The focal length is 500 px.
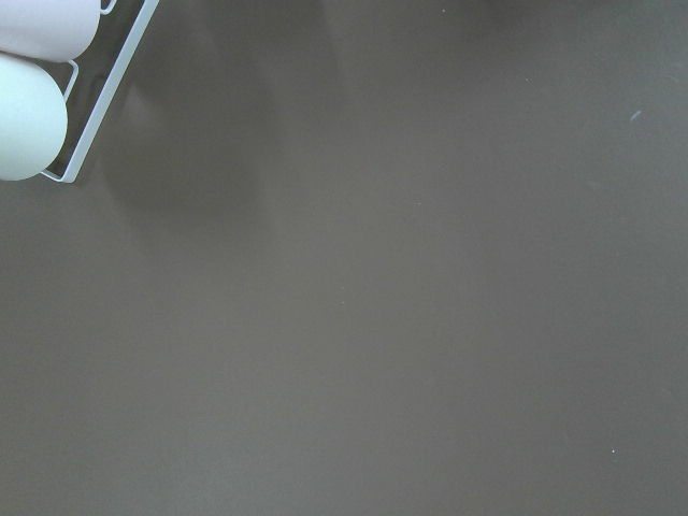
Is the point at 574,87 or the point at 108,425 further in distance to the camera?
the point at 108,425

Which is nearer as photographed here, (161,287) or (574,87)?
(574,87)

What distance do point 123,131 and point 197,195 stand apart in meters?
0.08

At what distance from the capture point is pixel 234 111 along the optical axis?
14.99 inches

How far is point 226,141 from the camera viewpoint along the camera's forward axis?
0.38 m

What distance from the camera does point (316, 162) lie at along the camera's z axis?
0.38 metres

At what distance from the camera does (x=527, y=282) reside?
0.37 metres

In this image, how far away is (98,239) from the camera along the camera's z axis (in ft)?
1.30

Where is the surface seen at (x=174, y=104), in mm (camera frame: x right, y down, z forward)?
(-130, -120, 384)

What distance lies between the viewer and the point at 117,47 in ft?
1.24

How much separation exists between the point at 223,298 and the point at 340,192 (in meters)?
0.12

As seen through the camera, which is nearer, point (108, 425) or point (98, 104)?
point (98, 104)

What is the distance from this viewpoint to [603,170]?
1.197 ft

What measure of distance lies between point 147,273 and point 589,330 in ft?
1.12

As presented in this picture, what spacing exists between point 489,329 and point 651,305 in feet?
0.39

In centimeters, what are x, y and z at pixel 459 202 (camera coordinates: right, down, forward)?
(8.6, -4.4, 37.4)

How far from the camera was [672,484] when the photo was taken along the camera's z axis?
14.80 inches

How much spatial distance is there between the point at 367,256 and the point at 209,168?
0.457 ft

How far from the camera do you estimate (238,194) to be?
385mm

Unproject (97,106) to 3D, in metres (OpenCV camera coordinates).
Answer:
(-0.188, -0.117, 0.380)

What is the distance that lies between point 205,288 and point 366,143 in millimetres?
167
